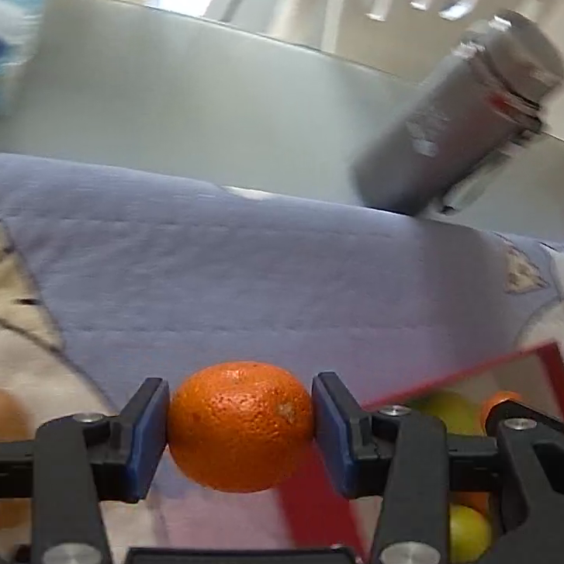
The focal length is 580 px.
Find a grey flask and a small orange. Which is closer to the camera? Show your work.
Grey flask: pixel (476, 108), depth ≈ 36.2 cm
Small orange: pixel (239, 420), depth ≈ 12.7 cm
Compare the depths: 12.7 < 36.2
Closer to the camera: small orange
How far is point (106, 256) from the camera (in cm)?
32.2
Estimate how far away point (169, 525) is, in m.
0.271
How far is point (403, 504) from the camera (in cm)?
7.2
